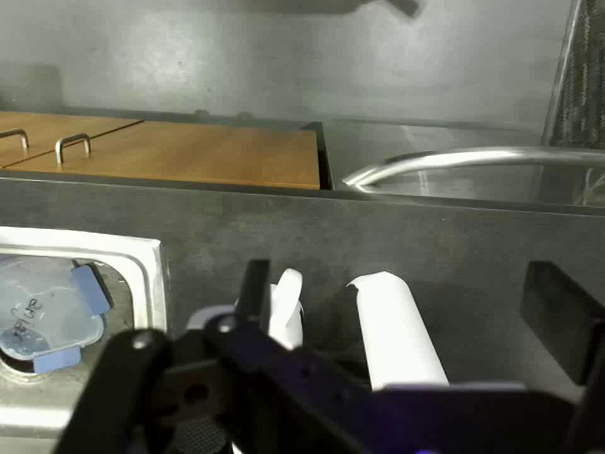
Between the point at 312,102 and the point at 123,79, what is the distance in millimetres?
547

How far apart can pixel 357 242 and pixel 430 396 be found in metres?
0.441

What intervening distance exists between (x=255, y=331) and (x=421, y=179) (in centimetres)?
51.9

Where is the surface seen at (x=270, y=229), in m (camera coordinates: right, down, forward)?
(-0.036, 0.003, 0.529)

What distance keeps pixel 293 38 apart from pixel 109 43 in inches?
20.23

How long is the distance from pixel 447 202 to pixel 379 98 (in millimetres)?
900

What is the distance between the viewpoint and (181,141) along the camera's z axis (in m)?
0.986

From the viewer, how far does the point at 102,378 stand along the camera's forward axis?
3.70 inches

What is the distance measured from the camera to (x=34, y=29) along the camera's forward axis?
1296mm

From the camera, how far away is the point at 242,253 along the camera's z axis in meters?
0.539

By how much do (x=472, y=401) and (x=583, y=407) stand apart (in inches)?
0.77

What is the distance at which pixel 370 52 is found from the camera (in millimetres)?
1305

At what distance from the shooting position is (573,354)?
13.0cm

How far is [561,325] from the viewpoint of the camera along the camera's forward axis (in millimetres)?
134

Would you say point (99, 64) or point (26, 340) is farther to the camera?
point (99, 64)

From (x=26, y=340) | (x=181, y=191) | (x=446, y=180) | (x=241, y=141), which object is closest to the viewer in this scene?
(x=181, y=191)

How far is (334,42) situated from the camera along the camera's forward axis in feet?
4.262

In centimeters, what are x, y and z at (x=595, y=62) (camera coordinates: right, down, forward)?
(81.8, -46.1, 127.6)

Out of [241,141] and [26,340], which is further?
[241,141]

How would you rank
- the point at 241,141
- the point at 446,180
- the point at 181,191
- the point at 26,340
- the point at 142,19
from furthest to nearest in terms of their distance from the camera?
1. the point at 142,19
2. the point at 241,141
3. the point at 26,340
4. the point at 446,180
5. the point at 181,191

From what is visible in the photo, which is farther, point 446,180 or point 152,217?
point 446,180

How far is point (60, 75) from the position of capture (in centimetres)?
133.8

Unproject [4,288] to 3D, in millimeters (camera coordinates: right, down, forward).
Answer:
(-441, 91, 694)
